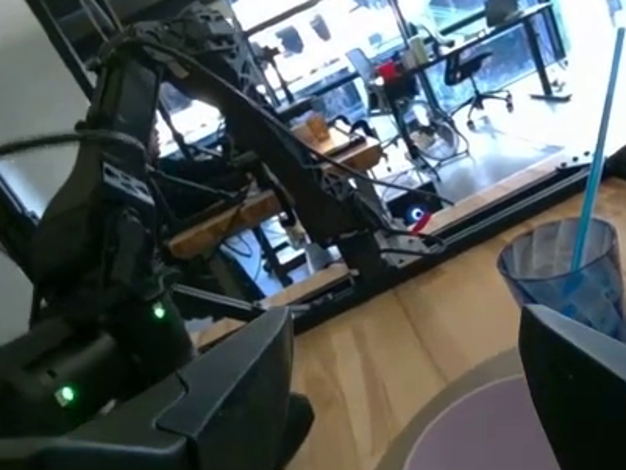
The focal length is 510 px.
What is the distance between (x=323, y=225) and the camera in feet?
2.14

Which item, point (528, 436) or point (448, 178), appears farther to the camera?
point (448, 178)

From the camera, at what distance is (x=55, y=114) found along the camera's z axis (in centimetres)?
387.7

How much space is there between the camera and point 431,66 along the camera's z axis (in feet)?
14.10

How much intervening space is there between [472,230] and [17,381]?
1.844 feet

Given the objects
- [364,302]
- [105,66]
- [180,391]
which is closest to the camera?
[180,391]

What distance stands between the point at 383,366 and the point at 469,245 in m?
0.24

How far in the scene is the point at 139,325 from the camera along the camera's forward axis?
1.155 ft

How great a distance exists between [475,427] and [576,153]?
0.57 metres

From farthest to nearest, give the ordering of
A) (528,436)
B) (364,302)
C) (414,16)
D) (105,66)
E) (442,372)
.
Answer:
1. (414,16)
2. (364,302)
3. (442,372)
4. (105,66)
5. (528,436)

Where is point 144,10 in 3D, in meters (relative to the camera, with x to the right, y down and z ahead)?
(-1.298, -1.752, 4.141)

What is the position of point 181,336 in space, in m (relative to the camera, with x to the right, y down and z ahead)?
(-0.093, 0.073, 0.376)

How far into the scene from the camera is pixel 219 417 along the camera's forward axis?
0.07m

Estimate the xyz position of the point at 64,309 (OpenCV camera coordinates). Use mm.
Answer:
(-157, 48, 342)

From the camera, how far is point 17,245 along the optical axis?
64.4cm

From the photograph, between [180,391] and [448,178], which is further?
[448,178]

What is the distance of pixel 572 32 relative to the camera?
4415 millimetres

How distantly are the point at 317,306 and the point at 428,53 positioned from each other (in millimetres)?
4012

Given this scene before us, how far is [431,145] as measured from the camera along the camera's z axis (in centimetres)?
416.2

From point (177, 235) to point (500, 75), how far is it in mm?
3799

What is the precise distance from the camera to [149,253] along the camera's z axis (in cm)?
36.0

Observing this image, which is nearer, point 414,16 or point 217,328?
point 217,328

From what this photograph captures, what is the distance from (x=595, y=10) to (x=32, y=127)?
4726 millimetres
